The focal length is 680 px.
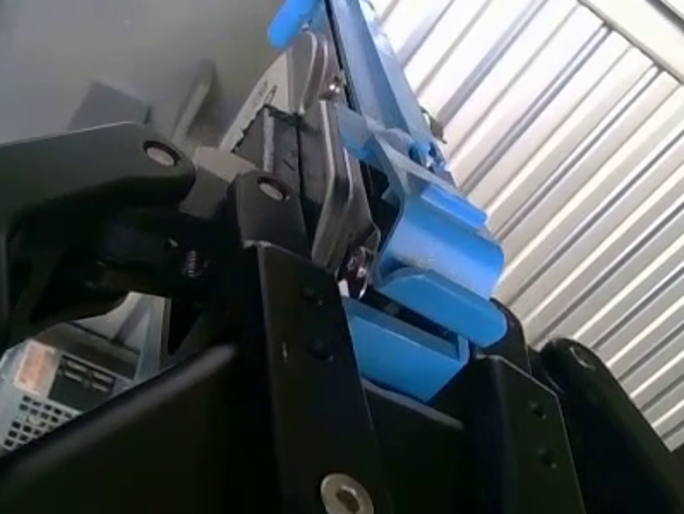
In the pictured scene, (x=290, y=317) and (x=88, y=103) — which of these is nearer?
(x=290, y=317)

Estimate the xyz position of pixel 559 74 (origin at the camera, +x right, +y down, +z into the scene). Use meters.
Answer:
(0.124, -0.104, 0.389)

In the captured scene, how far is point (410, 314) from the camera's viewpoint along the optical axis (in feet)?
0.389

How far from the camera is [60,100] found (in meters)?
0.351

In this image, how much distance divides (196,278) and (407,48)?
29.0 centimetres

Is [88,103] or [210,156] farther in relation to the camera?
[88,103]

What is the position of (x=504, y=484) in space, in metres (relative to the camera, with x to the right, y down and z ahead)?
(0.020, 0.027, 0.085)

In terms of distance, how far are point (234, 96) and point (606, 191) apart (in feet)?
0.779

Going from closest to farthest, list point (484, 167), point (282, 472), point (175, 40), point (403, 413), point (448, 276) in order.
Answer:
1. point (282, 472)
2. point (403, 413)
3. point (448, 276)
4. point (175, 40)
5. point (484, 167)

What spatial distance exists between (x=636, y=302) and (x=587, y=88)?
0.532 feet

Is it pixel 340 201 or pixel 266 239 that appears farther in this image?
pixel 340 201

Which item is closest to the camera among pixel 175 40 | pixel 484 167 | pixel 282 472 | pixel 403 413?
pixel 282 472

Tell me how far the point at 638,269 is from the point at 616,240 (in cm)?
3.0

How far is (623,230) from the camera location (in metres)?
0.445

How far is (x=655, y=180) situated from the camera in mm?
427

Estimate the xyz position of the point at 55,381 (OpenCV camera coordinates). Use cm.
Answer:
(-17.8, 7.7, 41.6)

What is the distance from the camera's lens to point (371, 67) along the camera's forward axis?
17.8cm

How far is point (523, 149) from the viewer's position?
41.1cm

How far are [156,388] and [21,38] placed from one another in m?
0.322

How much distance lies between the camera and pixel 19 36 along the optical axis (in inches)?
13.13

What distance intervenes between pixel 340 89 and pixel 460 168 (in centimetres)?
25.1

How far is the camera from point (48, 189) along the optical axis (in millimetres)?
87

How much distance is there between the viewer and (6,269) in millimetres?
74
